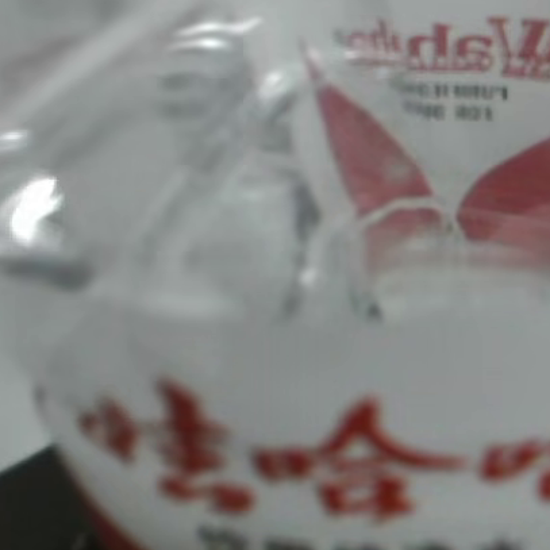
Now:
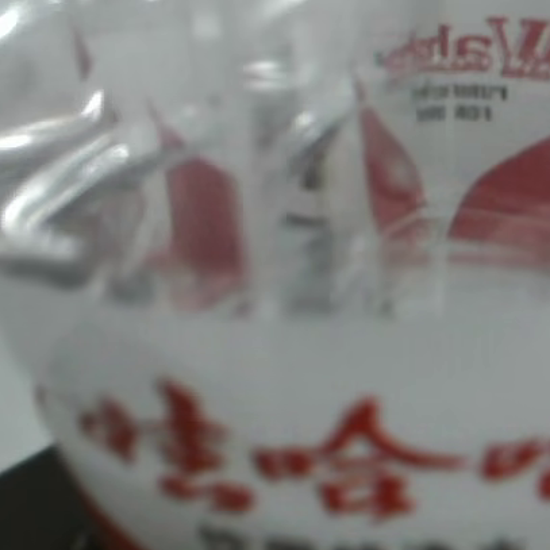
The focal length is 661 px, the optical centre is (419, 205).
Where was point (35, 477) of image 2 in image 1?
on the gripper
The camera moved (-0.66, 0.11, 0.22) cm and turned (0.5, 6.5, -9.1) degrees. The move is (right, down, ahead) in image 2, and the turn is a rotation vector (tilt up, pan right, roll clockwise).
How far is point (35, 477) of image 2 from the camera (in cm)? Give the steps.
Match in image 1: it moves with the camera, so can't triangulate
Depth ~ 6.9 cm
